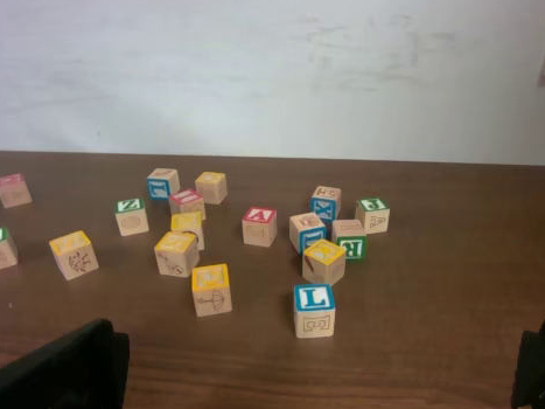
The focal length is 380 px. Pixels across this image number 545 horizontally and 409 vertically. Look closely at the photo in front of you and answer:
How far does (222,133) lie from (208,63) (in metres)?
0.11

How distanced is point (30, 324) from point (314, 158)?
1.481 ft

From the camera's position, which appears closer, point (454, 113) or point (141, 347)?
point (141, 347)

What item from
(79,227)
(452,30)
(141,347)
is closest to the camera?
(141,347)

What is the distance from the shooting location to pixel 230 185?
561mm

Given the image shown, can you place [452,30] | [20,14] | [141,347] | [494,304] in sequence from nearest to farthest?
[141,347] → [494,304] → [452,30] → [20,14]

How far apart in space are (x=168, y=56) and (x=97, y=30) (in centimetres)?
10.7

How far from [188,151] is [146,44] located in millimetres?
175

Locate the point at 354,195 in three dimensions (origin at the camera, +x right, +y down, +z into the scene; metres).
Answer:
(0.115, -0.012, 0.524)

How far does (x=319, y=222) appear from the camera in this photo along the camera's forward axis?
1.316 feet

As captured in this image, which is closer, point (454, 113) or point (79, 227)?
point (79, 227)

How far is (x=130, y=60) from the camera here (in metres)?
0.59

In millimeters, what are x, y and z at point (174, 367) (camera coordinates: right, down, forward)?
(-73, 122, 290)

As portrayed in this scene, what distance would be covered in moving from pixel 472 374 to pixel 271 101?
0.47 m

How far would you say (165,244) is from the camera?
1.243 ft

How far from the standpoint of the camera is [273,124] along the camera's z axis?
0.62 metres

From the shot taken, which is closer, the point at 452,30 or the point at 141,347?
the point at 141,347

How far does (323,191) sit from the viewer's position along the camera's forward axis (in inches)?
18.55

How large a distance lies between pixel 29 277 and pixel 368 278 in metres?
0.33

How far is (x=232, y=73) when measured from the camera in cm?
58.8

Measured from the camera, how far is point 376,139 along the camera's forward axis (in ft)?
2.04

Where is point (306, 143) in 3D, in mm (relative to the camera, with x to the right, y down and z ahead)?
(58, -103, 635)

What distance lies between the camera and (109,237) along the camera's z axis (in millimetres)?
448
